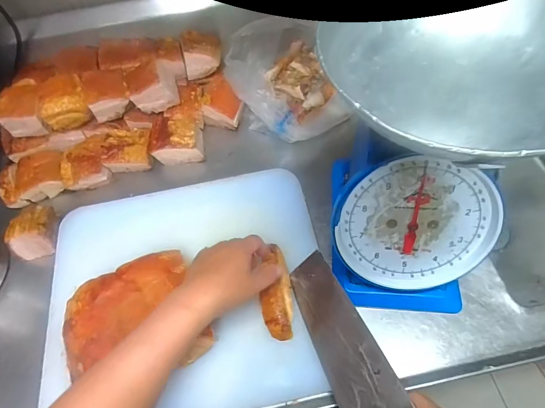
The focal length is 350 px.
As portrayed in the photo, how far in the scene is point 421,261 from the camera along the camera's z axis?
1.552ft

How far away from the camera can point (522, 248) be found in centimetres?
89.0

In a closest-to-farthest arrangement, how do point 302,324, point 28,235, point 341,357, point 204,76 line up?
point 341,357
point 302,324
point 28,235
point 204,76

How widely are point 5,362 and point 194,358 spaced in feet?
0.951

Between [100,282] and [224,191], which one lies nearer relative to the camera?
[100,282]

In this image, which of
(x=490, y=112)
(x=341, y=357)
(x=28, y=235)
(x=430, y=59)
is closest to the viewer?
(x=490, y=112)

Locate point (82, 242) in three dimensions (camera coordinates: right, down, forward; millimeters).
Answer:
(-296, 61, 551)

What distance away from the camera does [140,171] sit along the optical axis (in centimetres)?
64.1

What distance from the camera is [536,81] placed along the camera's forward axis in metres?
0.352

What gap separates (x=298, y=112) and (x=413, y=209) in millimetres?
336

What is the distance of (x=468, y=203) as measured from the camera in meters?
0.428

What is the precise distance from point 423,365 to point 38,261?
60.7 centimetres

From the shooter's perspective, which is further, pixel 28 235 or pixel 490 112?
pixel 28 235

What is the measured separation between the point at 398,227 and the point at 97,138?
53.0 centimetres

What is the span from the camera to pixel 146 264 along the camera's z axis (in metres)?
0.463

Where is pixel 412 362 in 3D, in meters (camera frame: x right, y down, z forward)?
(0.184, 0.209, 0.466)

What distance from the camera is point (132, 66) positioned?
0.650 meters

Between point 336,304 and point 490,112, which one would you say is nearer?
point 490,112

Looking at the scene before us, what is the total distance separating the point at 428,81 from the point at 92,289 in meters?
0.463

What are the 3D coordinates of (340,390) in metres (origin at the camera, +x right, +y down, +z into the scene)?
(0.081, 0.222, 0.421)

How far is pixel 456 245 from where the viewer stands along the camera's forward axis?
45.6cm

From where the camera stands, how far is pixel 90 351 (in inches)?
16.07

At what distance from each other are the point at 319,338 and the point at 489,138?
11.94 inches
